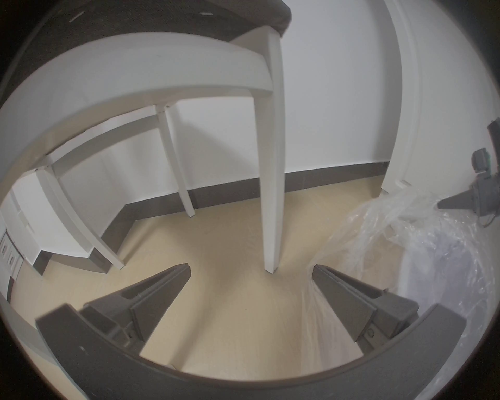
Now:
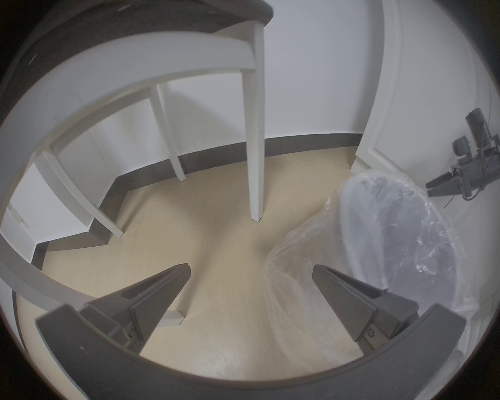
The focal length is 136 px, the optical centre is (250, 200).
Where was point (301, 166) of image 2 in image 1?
[321, 202]
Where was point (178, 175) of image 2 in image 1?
[187, 210]
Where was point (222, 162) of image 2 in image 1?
[235, 198]
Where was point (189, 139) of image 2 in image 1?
[201, 172]
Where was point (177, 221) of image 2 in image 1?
[180, 263]
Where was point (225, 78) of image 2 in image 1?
[239, 108]
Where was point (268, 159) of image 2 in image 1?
[287, 194]
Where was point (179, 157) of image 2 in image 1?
[189, 191]
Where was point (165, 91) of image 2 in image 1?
[175, 121]
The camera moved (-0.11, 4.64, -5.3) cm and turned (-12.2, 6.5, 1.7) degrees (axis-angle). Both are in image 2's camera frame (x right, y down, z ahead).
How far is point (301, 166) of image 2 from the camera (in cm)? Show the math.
In image 1: (321, 202)
Lens distortion: too large to triangulate
Estimated depth ≈ 57.6 cm
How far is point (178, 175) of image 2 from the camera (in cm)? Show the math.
In image 1: (187, 210)
Lens distortion: too large to triangulate
Estimated depth ≈ 51.8 cm
